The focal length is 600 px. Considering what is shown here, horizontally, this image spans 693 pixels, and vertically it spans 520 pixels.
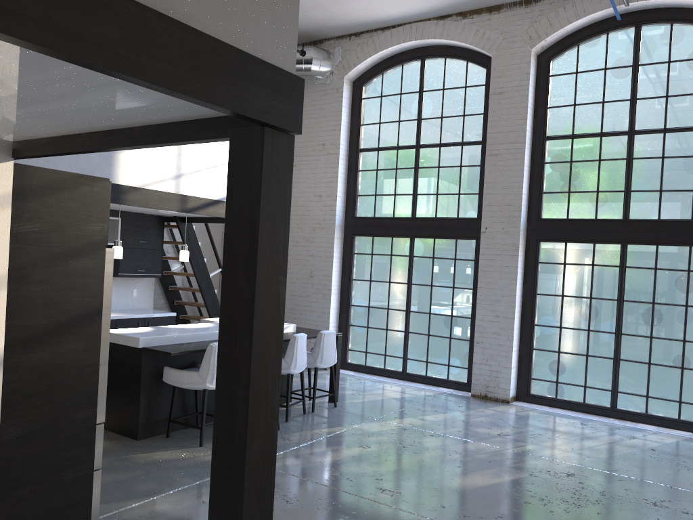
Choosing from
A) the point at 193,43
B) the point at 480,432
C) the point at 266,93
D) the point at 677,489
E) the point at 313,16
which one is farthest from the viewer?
the point at 313,16

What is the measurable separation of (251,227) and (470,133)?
737 cm

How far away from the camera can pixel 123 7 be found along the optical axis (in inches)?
58.5

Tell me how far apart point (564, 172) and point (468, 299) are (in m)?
2.19

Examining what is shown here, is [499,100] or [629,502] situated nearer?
[629,502]

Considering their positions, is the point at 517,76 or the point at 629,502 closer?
the point at 629,502

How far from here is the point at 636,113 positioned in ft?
24.8

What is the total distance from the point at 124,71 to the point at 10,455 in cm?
263

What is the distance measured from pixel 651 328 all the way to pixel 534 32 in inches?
162

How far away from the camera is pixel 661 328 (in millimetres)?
7339

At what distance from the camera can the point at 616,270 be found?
7.64 metres

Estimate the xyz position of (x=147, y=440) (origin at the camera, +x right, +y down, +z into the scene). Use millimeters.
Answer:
(-1854, 1592, 5583)

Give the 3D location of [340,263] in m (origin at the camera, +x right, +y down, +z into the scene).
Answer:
(-0.11, -0.09, 9.87)

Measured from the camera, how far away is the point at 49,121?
2534 mm

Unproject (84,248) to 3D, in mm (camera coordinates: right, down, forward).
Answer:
(-1544, -121, 3541)

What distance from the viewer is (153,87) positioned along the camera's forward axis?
62.8 inches

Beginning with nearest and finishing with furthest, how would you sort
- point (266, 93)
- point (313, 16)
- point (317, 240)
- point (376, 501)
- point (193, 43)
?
point (193, 43), point (266, 93), point (376, 501), point (313, 16), point (317, 240)

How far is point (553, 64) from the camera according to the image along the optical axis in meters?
8.14

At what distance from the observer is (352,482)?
4.83 m

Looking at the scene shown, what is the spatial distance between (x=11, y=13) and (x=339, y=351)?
648 centimetres

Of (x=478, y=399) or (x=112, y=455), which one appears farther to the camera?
(x=478, y=399)

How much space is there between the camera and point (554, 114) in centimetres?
812

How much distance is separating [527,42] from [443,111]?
1.54 meters
